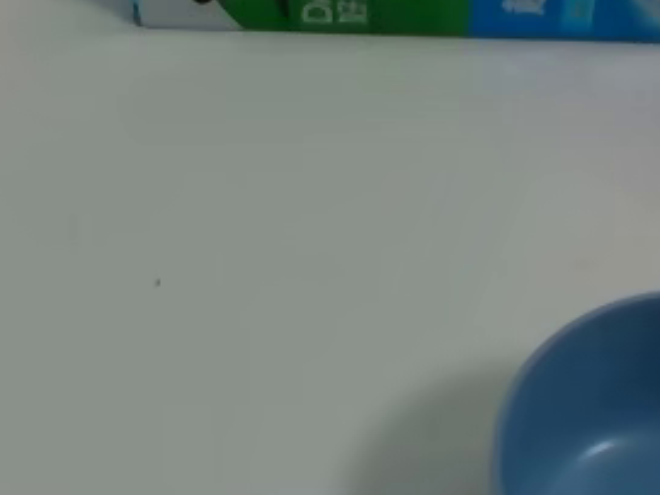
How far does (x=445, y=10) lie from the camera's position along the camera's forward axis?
525 mm

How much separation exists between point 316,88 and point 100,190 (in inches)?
3.39

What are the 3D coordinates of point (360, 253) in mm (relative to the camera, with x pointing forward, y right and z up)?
(470, 10, -2)

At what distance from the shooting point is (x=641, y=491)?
40.9cm

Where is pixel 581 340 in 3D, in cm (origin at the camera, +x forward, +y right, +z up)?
(39.2, 6.6, -2.5)

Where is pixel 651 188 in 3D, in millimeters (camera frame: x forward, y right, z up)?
(487, 104, 19)

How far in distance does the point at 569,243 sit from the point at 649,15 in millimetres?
99

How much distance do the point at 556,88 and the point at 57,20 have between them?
0.601ft

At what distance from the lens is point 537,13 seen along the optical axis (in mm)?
523

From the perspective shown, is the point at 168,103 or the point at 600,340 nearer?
the point at 600,340

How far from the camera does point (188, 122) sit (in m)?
0.509

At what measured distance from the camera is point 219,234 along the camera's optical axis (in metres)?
0.476

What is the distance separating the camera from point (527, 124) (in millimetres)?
507

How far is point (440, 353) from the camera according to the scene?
445 mm

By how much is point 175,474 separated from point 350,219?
10.9 cm

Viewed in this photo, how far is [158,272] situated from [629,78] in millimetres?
180

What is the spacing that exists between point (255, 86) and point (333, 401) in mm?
137

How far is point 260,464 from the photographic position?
419 mm

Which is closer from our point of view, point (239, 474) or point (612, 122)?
point (239, 474)

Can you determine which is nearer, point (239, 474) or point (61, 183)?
point (239, 474)

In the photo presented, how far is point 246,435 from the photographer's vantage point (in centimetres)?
42.6
